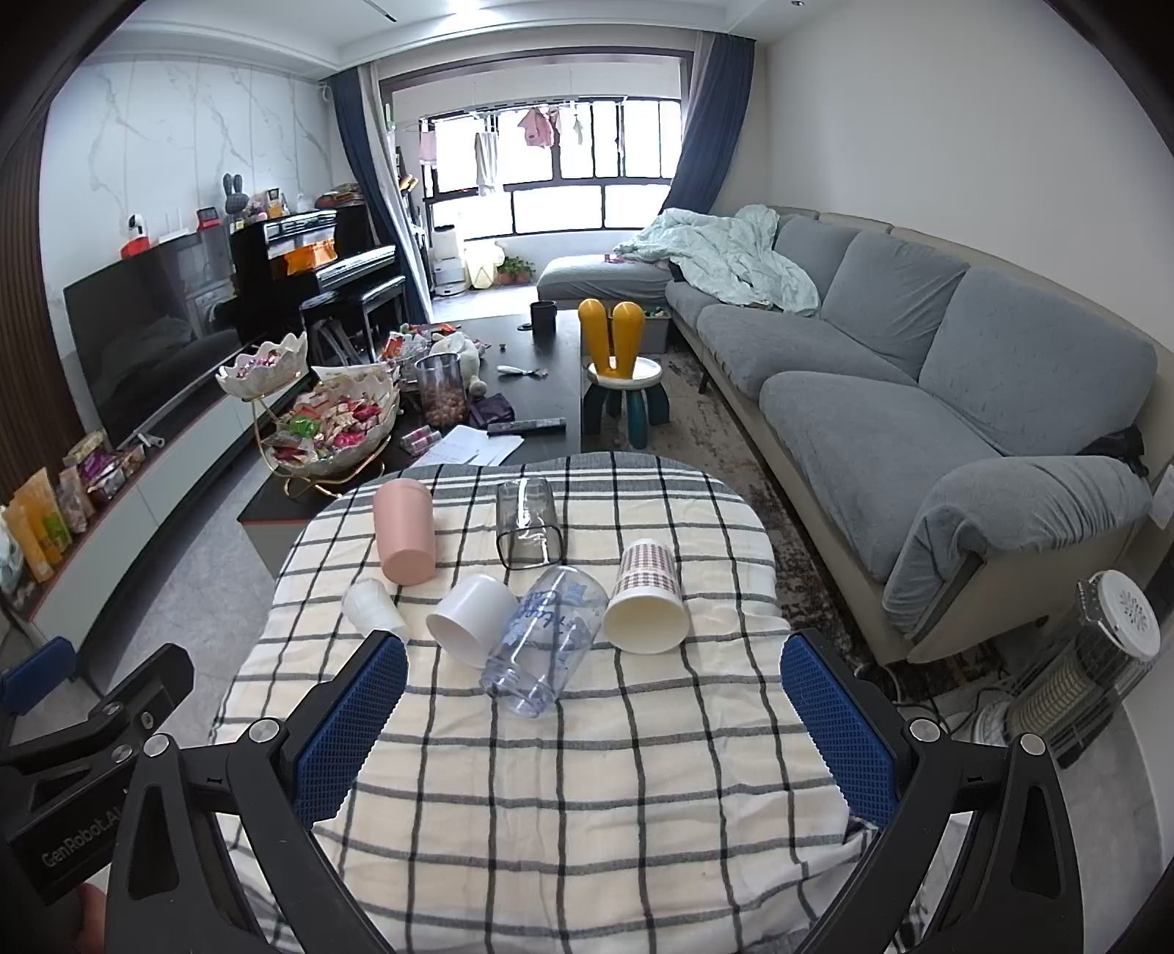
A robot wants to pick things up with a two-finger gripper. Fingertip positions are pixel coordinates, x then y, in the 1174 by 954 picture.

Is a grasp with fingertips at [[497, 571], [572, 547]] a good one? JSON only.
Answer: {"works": false, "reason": "slips"}

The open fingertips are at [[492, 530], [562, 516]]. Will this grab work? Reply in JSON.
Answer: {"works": true}

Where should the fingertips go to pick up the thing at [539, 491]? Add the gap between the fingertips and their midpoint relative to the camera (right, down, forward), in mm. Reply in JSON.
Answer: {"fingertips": [[489, 528], [565, 517]], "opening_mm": 83, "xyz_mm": [-72, 19, 489]}

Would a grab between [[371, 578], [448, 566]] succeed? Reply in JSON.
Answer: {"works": false, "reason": "off_balance"}

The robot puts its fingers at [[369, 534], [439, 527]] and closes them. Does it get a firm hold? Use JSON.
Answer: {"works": true}

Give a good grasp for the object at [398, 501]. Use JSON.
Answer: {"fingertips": [[369, 539], [442, 522]]}

